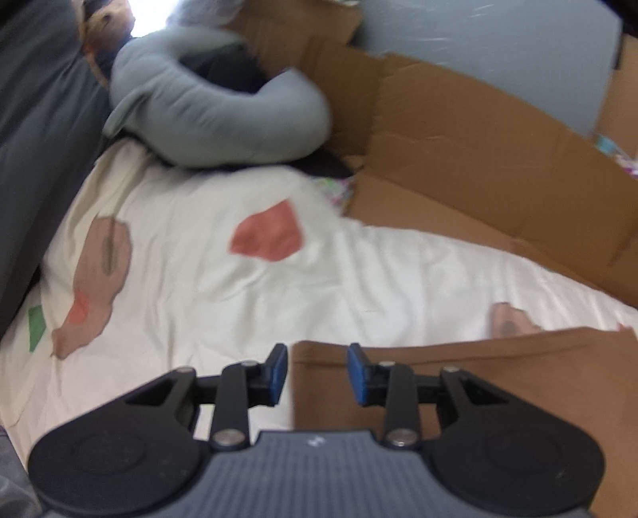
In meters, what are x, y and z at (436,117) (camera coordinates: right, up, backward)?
(0.178, 0.229, -0.356)

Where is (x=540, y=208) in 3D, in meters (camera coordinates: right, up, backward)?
(0.353, 0.103, -0.349)

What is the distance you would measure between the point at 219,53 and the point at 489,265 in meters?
0.430

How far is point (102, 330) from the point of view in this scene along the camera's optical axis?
0.207 m

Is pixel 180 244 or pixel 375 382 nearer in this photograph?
pixel 375 382

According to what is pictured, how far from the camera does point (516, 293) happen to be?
287mm

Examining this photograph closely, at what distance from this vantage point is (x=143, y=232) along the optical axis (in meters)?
0.229

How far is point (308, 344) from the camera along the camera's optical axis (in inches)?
8.24

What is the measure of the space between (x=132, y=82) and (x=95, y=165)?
3.96 inches

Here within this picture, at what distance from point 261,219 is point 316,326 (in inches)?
4.09

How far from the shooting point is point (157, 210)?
0.780ft

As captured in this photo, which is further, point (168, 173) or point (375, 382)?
point (168, 173)

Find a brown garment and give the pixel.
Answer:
(532,369)

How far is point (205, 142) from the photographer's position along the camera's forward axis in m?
0.237

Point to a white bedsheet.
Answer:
[239, 287]

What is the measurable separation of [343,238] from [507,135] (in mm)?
295

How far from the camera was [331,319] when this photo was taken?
0.785 feet

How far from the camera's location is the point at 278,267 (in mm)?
249

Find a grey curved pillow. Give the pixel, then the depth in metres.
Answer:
(207, 107), 0.221 metres

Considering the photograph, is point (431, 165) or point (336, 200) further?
point (431, 165)
